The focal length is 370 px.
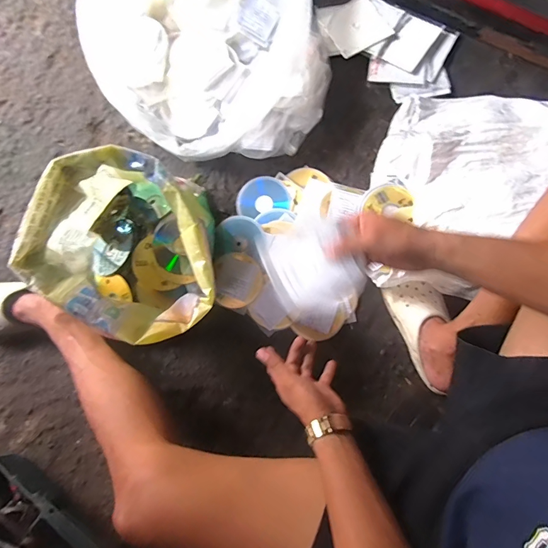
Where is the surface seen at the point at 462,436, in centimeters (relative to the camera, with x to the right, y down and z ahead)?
(23.7, 20.5, 47.1)

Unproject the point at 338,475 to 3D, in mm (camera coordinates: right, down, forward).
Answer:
(75, 233, 433)

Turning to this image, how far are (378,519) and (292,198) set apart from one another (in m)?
0.592

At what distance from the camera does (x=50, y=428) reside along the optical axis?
72.9cm

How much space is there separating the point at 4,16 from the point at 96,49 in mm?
374

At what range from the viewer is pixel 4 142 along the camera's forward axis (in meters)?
0.853

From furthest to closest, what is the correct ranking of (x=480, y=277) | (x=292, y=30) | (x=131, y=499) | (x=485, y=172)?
(x=292, y=30) > (x=485, y=172) > (x=131, y=499) > (x=480, y=277)

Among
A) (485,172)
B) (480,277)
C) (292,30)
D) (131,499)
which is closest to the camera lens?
(480,277)

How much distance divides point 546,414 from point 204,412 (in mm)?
556

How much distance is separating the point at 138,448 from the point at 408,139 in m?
0.780

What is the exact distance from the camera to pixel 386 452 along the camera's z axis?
0.510 meters

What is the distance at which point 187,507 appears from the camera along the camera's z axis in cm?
44.1

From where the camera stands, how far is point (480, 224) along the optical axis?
67.2 cm

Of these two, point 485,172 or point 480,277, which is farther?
point 485,172

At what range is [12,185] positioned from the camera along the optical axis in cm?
83.6

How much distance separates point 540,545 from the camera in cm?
26.7

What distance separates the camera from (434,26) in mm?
847

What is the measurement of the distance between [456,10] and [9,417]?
1.276 metres

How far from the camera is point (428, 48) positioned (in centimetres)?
83.6

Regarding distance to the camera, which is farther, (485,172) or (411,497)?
(485,172)

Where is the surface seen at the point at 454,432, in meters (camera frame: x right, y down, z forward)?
(0.232, 0.204, 0.483)

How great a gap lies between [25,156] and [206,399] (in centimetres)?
69.2

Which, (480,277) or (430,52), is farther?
(430,52)
